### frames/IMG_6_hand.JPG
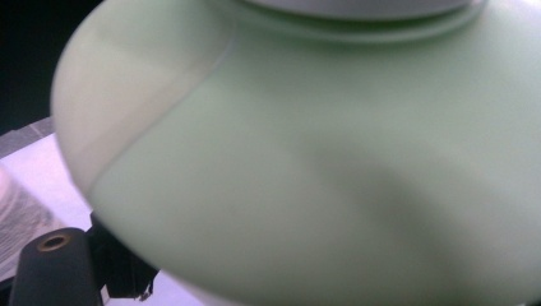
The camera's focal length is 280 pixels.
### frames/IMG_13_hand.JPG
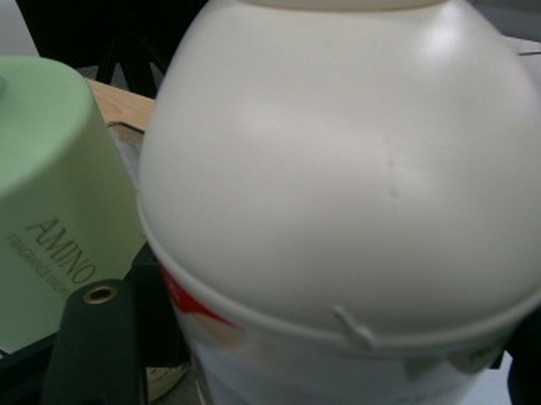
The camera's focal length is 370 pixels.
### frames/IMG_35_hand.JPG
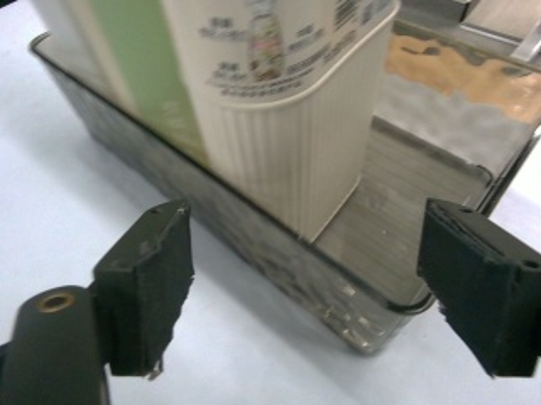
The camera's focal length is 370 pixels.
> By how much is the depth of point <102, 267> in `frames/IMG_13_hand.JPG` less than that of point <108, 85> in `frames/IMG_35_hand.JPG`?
5.2 centimetres
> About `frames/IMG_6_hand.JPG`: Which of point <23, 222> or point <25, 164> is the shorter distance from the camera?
point <23, 222>
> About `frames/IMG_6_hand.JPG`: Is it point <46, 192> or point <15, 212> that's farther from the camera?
point <46, 192>
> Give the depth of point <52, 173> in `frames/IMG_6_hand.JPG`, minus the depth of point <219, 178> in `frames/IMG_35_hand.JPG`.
20.0 centimetres
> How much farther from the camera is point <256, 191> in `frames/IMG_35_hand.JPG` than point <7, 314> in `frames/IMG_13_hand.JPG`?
3.2 centimetres
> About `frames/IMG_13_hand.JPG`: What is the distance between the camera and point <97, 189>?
11.6 centimetres
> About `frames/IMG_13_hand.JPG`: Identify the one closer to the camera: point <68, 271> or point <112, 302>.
point <112, 302>
